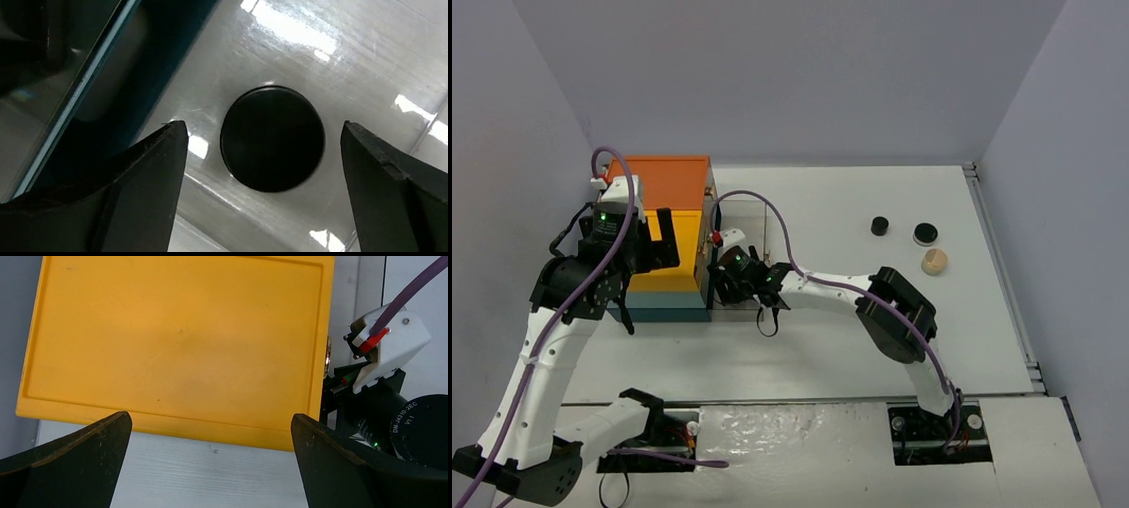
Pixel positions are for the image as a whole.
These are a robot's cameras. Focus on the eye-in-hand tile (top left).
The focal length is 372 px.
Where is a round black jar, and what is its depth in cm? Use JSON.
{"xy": [272, 137], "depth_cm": 18.7}
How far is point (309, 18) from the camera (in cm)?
19.1
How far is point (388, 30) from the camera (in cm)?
18.7
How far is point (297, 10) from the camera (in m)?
0.191
